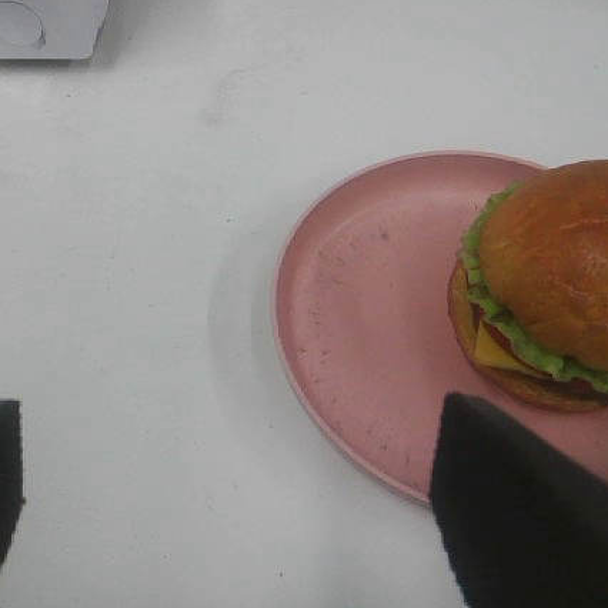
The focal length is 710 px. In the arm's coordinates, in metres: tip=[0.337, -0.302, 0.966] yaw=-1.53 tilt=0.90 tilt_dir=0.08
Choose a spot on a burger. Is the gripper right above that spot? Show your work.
Burger: pixel (578, 284)
Where the gripper would land: (238, 598)
Error right in the image ≈ 0.137 m
Error up in the image ≈ 0.103 m
Image right, in the arm's axes = (cos(yaw), sin(yaw)) = (cos(-1.53), sin(-1.53)) = (0.041, -0.999)
Image up, in the arm's axes = (-sin(yaw), cos(yaw)) = (0.999, 0.041)
Move = error right × image right + error up × image up = 0.137 × (0.041, -0.999) + 0.103 × (0.999, 0.041) = (0.109, -0.133) m
New position = tip + move = (0.337, -0.302) + (0.109, -0.133) = (0.446, -0.435) m
Length of the move = √(0.109² + (-0.133)²) = 0.172 m
Lined up (within 0.02 m)? 0.172 ≥ 0.02, so no
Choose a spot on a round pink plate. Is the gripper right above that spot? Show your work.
Round pink plate: pixel (371, 336)
Where the gripper would land: (238, 598)
Error right in the image ≈ 0.073 m
Error up in the image ≈ 0.126 m
Image right, in the arm's axes = (cos(yaw), sin(yaw)) = (cos(-1.53), sin(-1.53)) = (0.041, -0.999)
Image up, in the arm's axes = (-sin(yaw), cos(yaw)) = (0.999, 0.041)
Move = error right × image right + error up × image up = 0.073 × (0.041, -0.999) + 0.126 × (0.999, 0.041) = (0.129, -0.068) m
New position = tip + move = (0.337, -0.302) + (0.129, -0.068) = (0.466, -0.370) m
Length of the move = √(0.129² + (-0.068)²) = 0.146 m
Lined up (within 0.02 m)? 0.146 ≥ 0.02, so no
